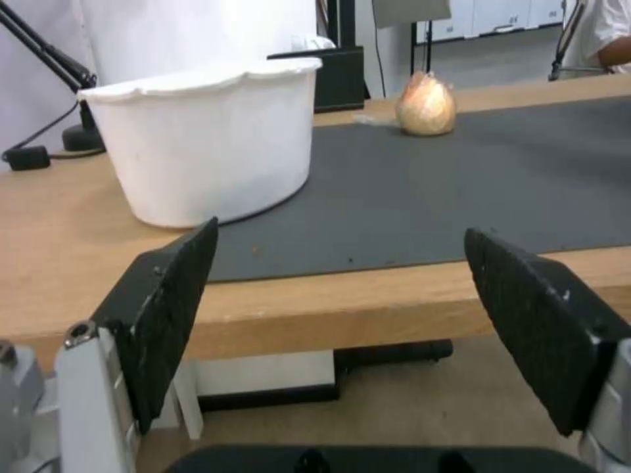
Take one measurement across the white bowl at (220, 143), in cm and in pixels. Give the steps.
Actual size ~ 18.5 cm
Opposite edges: (113, 163), (312, 126)
Apparent size = sqrt((312 - 113)**2 + (163 - 126)**2) = 202 px
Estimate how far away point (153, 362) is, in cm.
8.6
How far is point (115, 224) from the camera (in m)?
0.327
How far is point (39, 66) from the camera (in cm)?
73.8
